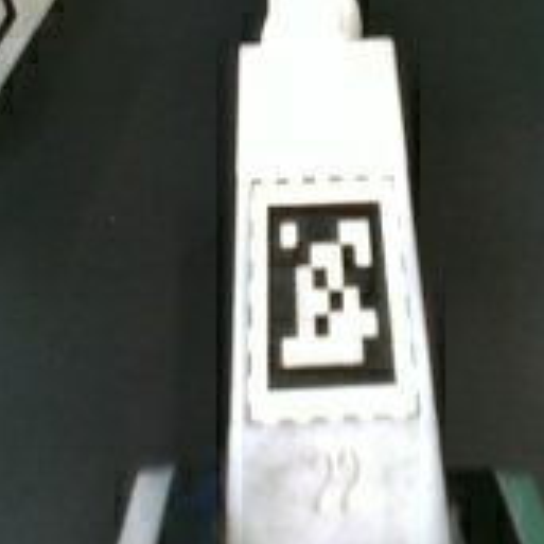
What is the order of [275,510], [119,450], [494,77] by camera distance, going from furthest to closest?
[494,77] → [119,450] → [275,510]

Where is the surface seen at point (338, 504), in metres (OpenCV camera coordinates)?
(0.009, 0.017, 0.064)

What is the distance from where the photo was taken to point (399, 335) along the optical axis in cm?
7.1

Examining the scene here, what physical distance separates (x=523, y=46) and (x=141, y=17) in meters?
0.109

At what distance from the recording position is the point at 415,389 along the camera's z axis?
0.070m

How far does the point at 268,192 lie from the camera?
0.079m

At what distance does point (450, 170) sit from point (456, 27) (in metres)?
0.030

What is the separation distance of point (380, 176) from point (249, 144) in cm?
2.1

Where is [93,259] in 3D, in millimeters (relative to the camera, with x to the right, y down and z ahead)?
(-43, -2, 124)

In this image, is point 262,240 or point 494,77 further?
point 494,77

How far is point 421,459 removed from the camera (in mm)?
65

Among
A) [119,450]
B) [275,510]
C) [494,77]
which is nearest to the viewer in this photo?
[275,510]

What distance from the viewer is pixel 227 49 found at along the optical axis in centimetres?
14.3

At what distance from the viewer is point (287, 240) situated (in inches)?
3.00

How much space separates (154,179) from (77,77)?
0.033 metres

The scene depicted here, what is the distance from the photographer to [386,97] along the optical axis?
0.275ft

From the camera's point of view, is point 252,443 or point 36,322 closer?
point 252,443

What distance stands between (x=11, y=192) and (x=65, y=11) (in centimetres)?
3.9

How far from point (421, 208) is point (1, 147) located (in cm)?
11.0

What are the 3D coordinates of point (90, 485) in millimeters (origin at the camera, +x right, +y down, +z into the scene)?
(-37, 25, 107)

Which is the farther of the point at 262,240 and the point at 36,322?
the point at 36,322

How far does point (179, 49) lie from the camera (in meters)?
0.144

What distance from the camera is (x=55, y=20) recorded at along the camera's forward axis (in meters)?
0.152
